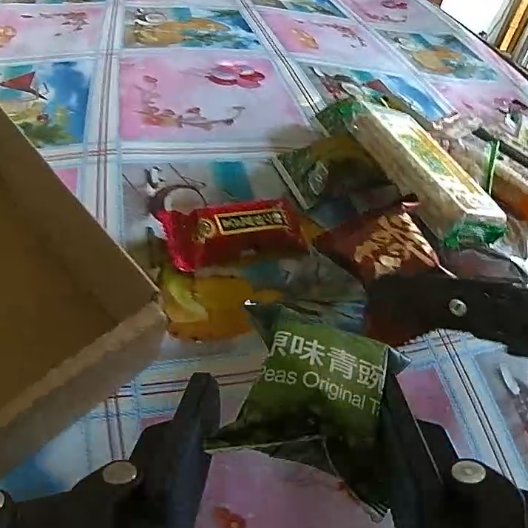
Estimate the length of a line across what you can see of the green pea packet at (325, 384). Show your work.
Real size ~ 3.4 cm
Edge pixels: (297, 461), (345, 332)
Apparent size = sqrt((345 - 297)**2 + (461 - 332)**2) = 138 px
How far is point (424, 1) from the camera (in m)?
0.626
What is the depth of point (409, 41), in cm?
51.0
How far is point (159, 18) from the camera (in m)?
0.397
